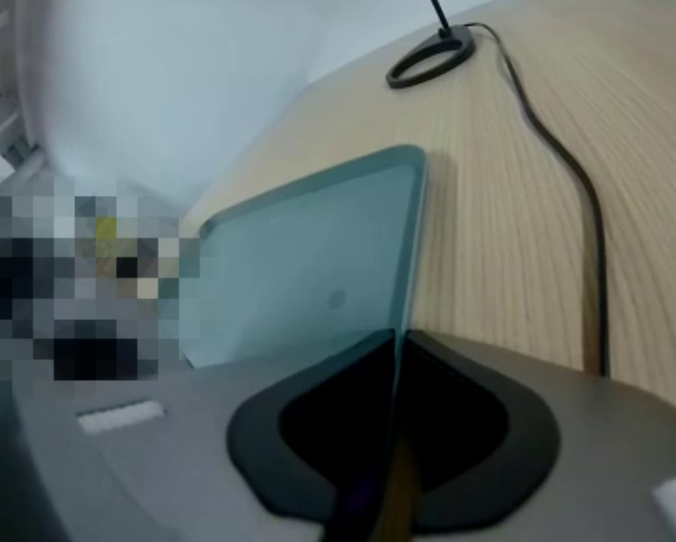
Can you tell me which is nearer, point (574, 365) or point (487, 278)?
point (574, 365)

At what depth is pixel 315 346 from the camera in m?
0.155

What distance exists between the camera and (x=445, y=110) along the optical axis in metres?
0.195

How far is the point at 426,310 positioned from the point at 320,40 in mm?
958

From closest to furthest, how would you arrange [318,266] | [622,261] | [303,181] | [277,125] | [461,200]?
[622,261] < [461,200] < [318,266] < [303,181] < [277,125]

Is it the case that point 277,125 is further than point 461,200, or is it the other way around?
point 277,125

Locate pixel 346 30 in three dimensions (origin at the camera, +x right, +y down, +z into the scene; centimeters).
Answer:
(-1.9, -74.5, 62.2)

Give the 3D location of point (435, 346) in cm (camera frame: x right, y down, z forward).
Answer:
(3.4, 2.9, 9.2)

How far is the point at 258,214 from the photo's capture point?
29.1 cm

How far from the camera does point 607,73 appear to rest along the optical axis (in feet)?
0.295

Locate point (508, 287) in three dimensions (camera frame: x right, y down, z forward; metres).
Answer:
(0.068, 0.009, 0.093)

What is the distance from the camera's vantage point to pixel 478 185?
12.9cm

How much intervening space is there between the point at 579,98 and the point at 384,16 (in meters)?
0.774

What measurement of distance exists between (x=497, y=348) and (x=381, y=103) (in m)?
0.323

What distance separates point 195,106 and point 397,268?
1431mm

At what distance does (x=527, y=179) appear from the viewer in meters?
0.108

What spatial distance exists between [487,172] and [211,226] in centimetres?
34.5

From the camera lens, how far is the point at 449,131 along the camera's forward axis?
0.571ft

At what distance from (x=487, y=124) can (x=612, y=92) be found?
0.096 meters

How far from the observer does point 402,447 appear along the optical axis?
0.103 meters

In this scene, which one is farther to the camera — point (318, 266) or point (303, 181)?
point (303, 181)

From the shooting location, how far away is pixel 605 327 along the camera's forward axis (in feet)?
0.199

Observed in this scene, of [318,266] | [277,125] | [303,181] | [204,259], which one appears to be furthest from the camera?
[277,125]
